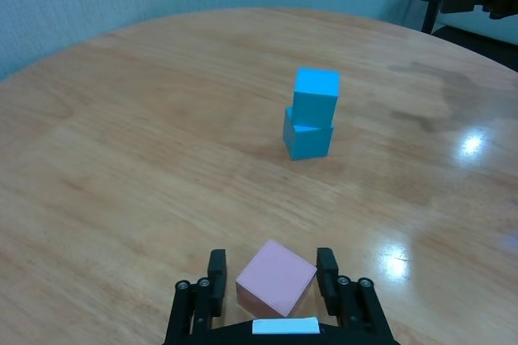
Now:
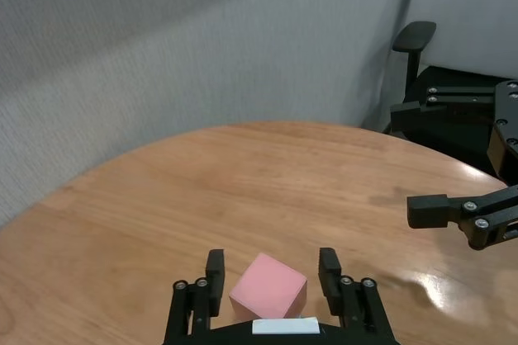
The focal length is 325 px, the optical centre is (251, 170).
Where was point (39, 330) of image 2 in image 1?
[95, 118]
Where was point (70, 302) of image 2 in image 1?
[121, 104]
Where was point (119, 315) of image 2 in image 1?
[167, 115]
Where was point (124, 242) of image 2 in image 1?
[167, 72]
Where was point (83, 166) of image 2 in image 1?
[124, 19]
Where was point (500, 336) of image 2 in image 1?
[488, 151]
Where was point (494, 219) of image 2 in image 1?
out of view
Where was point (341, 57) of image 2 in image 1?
out of view
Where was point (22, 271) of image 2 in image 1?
[74, 83]
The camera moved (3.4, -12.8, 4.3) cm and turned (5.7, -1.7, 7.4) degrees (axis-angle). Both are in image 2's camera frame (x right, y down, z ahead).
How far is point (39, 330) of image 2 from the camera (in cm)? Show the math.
In image 1: (95, 118)
Lens distortion: small
With the camera's turn undone = (95, 118) rotated by (-5.7, 1.7, -7.4) degrees = (105, 171)
Parallax in y = 171 - 330 = -159 px
Pixels from centre = 171 - 170 = 1 px
Depth = (focal length × move down - pixels from centre × move ahead) / parallax = (325 × (-12.8) - 1 × 4.3) / (-159) = (-4160 - 4.3) / (-159) = -4164.3 / (-159) = 26.2 cm
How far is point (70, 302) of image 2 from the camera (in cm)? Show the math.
In image 1: (121, 104)
Lens distortion: small
With the camera's turn undone = (121, 104) rotated by (-5.7, 1.7, -7.4) degrees = (128, 154)
Parallax in y = 154 - 302 = -148 px
Pixels from centre = 154 - 170 = -16 px
Depth = (focal length × move down - pixels from centre × move ahead) / parallax = (325 × (-12.8) - (-16) × 4.3) / (-148) = (-4160 - (-68.8)) / (-148) = -4091.2 / (-148) = 27.6 cm
